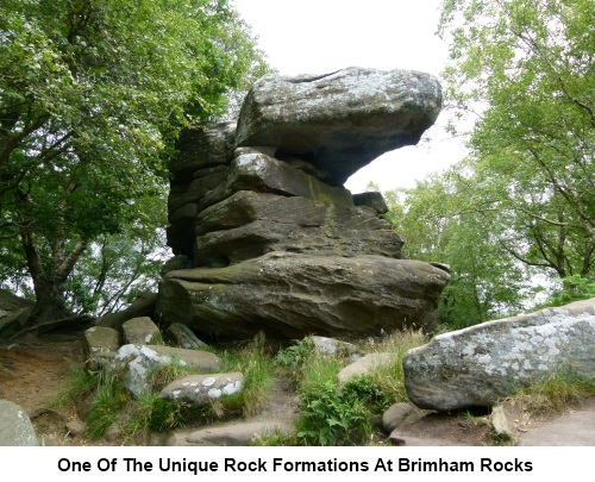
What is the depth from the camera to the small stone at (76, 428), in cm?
726.4
